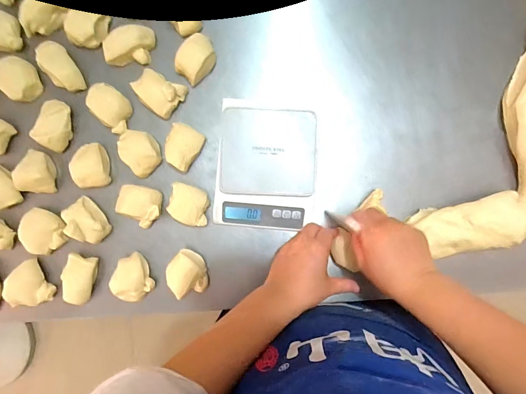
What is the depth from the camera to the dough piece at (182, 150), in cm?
50.1
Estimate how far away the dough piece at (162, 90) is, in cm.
50.2
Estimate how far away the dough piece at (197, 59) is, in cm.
50.5
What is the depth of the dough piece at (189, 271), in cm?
50.6
